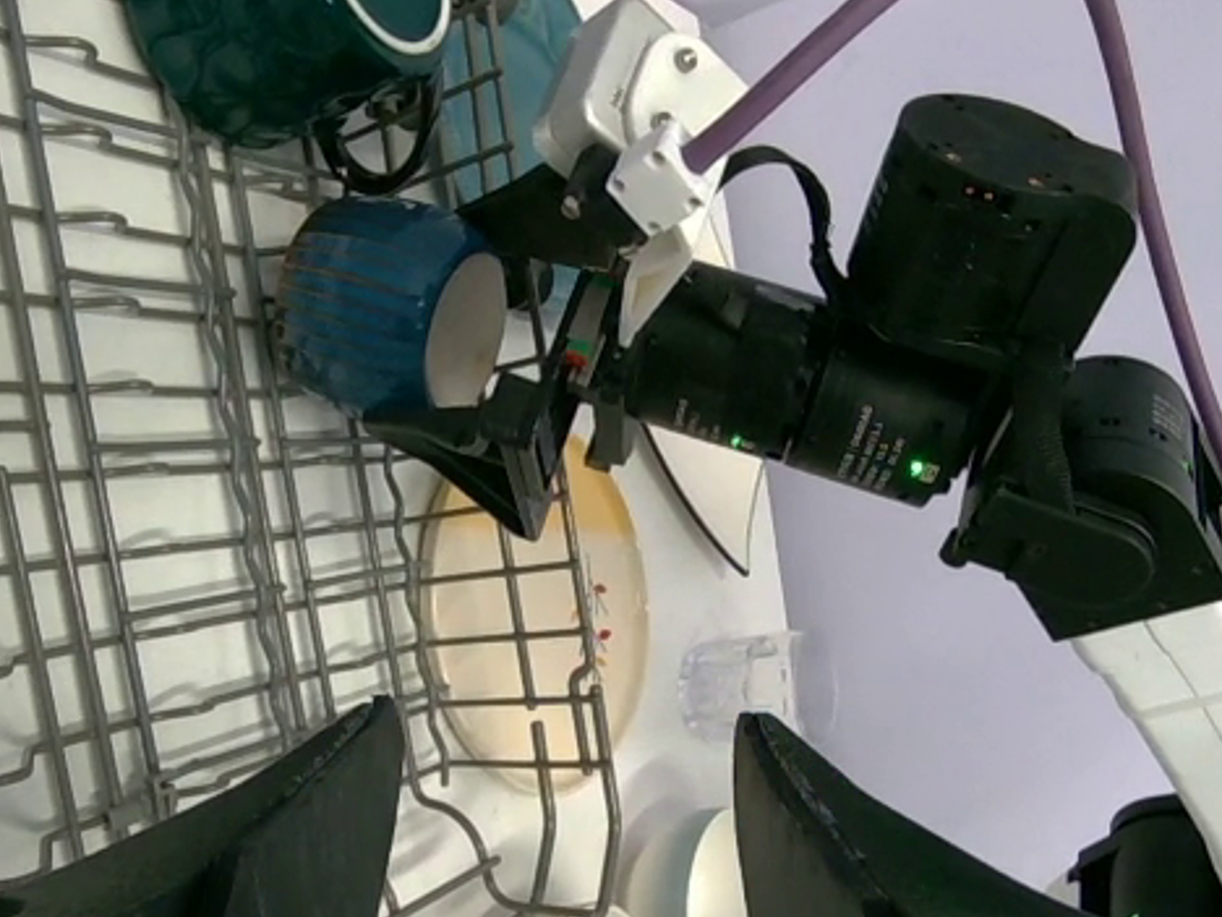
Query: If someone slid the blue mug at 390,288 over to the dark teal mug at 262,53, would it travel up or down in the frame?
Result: up
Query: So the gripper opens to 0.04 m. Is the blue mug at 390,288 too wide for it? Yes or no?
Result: Yes
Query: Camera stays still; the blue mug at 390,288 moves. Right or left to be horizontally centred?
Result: right
